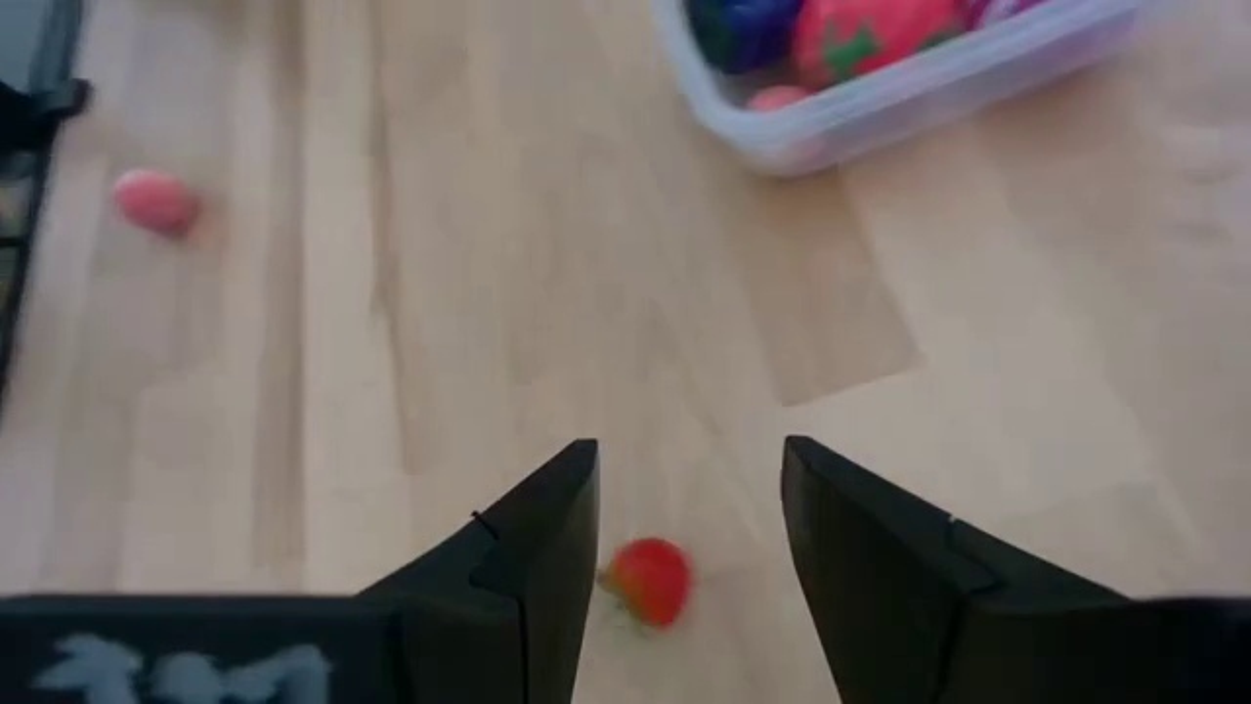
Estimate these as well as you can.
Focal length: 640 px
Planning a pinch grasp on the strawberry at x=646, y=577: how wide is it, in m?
0.026 metres

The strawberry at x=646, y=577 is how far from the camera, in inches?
7.5 inches

